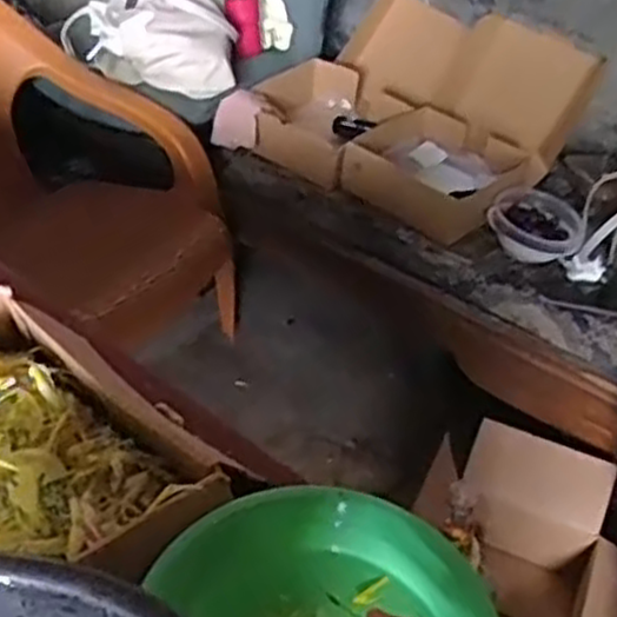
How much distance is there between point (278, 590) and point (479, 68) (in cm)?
149.8

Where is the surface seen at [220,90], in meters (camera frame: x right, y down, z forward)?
(-0.167, -0.417, 1.670)

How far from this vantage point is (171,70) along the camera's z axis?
1.64m

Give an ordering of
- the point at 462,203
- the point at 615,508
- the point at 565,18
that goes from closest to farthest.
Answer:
the point at 615,508 < the point at 462,203 < the point at 565,18

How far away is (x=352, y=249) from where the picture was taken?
1.64 meters

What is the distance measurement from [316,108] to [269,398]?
2.024 ft

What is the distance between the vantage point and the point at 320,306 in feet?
5.75

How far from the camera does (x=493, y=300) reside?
1481mm

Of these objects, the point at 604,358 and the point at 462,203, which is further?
the point at 462,203

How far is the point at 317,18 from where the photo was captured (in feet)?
5.93

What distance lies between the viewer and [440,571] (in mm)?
601

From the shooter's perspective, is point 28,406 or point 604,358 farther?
point 604,358

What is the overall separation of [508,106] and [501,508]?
89.1 centimetres

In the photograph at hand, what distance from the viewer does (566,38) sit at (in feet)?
5.65

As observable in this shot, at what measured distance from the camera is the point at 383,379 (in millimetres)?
1702

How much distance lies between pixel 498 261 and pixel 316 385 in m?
0.46

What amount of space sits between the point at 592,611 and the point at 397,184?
0.76 m

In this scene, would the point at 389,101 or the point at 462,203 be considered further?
the point at 389,101

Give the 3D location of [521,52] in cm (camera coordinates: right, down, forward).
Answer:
(44.2, -53.3, 179.9)

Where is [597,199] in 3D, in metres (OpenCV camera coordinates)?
(0.571, -0.215, 1.707)

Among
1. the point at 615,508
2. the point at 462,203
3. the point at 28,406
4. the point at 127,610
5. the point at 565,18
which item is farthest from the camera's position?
the point at 565,18

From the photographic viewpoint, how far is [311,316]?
1.77 metres

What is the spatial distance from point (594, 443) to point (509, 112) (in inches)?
31.13
